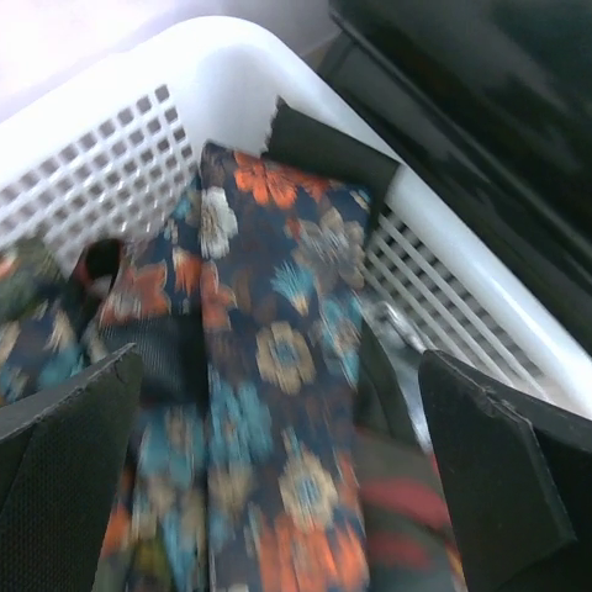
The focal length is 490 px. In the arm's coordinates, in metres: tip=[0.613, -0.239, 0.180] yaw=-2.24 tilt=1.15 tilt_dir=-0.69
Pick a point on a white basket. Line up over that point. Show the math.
White basket: pixel (85, 160)
Going straight down, the gripper lands at: (279, 377)
Gap right in the image ~ -0.091 m
Gap up in the image ~ 0.099 m
Image right, in the arm's axes = (cos(yaw), sin(yaw)) = (cos(-2.24), sin(-2.24)) = (-0.620, -0.784)
Image up, in the arm's axes = (-sin(yaw), cos(yaw)) = (0.784, -0.620)
Move = gap right * image right + gap up * image up = -0.091 * (-0.620, -0.784) + 0.099 * (0.784, -0.620) = (0.134, 0.010) m
New position = tip + move = (0.613, -0.239) + (0.134, 0.010) = (0.747, -0.229) m
Length of the move = sqrt(0.134**2 + 0.010**2) = 0.134 m
Lined up before the move (within 0.02 m)? 0.134 >= 0.02, so no
